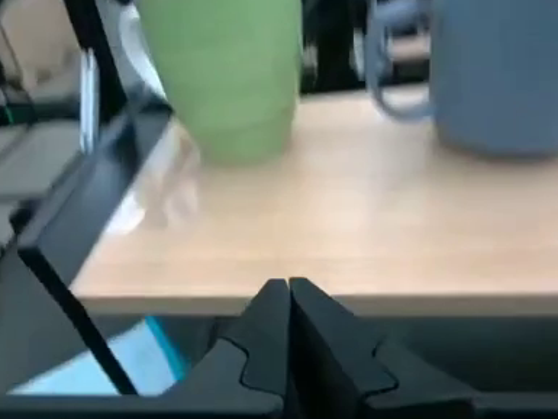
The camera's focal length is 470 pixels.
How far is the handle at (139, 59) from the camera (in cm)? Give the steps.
Physical size ≈ 5.2 cm
Edge pixels: (123, 9), (149, 89)
Size in the image = sqrt((149 - 123)^2 + (89 - 9)^2) = 84 px
Depth = focal length * physical size / size in the image = 470 * 5.2 / 84 = 29.1 cm
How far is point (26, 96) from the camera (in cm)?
89.6
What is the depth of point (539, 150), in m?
0.22
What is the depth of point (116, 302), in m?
0.21
